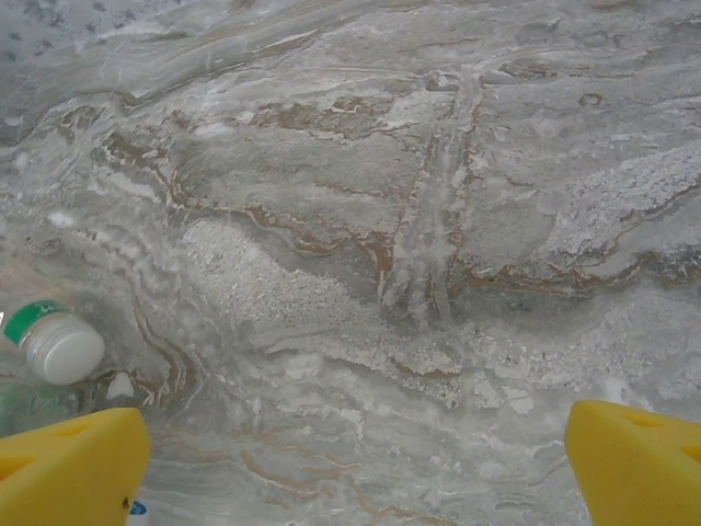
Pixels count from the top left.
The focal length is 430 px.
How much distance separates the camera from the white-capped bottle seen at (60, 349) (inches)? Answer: 10.4 inches or so.
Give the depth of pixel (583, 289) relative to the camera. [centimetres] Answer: Roughly 24.0 centimetres from the viewpoint.
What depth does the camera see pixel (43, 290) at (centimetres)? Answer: It's 34.5 centimetres away.
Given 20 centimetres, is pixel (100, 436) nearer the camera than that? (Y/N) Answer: Y
